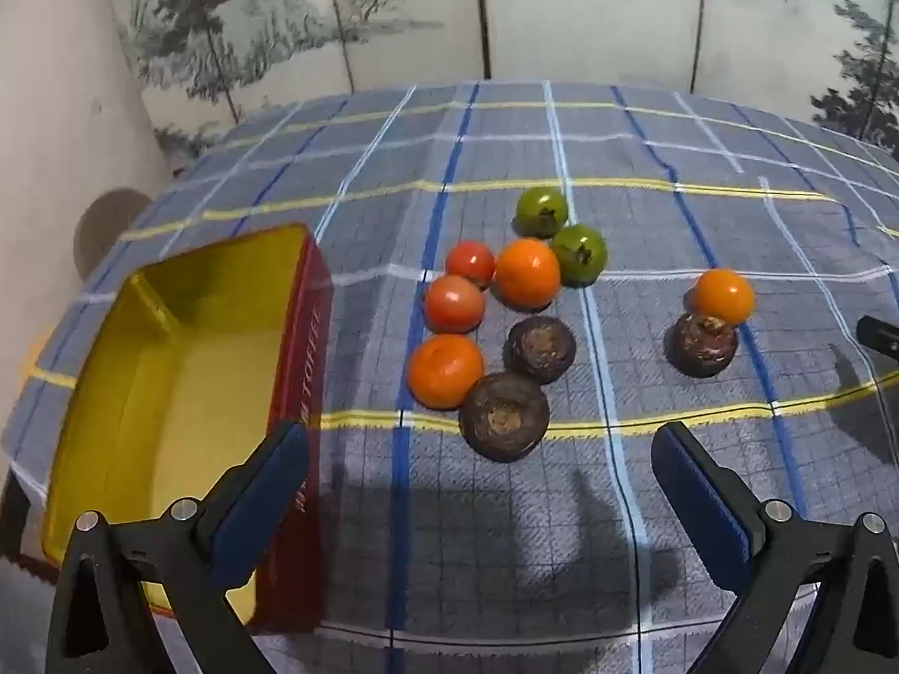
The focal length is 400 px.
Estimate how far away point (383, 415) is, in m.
0.212
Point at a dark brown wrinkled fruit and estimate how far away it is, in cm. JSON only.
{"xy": [701, 345], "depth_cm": 19.8}
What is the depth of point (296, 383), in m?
0.183
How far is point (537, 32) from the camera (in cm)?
73.8
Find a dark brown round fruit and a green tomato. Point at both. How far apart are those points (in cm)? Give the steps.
Dark brown round fruit: pixel (505, 416), depth ~ 17.9 cm
Green tomato: pixel (578, 247), depth ~ 24.7 cm
Difference across the image ~ 10.0 cm
Depth difference = 24.7 - 17.9 = 6.8 cm
Straight-line distance = sqrt(difference across the image**2 + depth difference**2) = sqrt(10.0**2 + 6.8**2) = 12.1 cm
